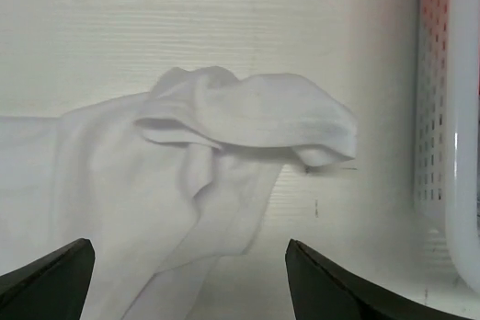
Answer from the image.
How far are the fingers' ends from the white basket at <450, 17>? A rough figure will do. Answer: The straight-line distance between the gripper tips and the white basket at <450, 17> is 0.16 meters.
